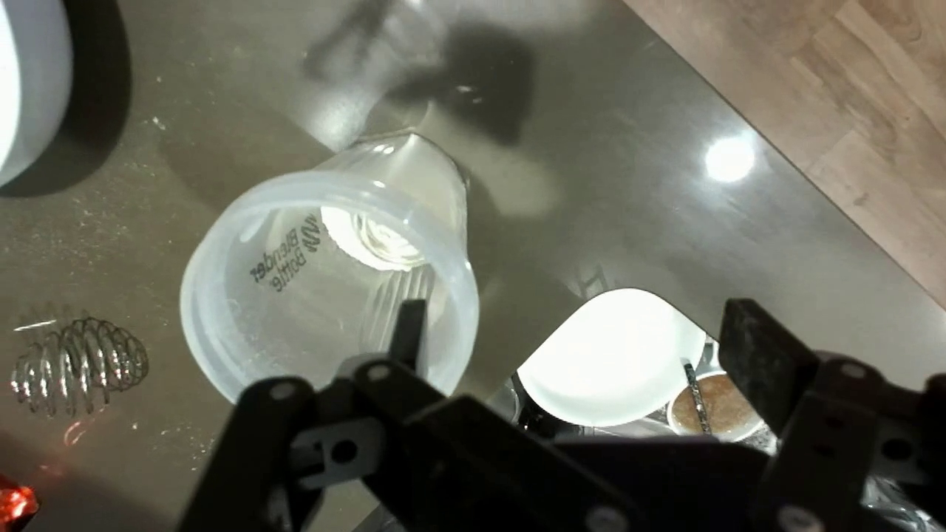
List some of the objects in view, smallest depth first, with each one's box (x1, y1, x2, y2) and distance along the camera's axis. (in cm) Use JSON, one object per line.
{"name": "white bowl", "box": [0, 0, 72, 185], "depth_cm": 21.0}
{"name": "white round container", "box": [180, 163, 479, 401], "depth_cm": 24.3}
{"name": "metal wire whisk ball", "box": [10, 317, 149, 416], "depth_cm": 34.6}
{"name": "shiny red object", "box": [0, 477, 39, 530], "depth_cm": 39.2}
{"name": "white round container", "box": [518, 289, 706, 426], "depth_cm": 46.7}
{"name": "white round container", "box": [667, 369, 763, 442], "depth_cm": 50.0}

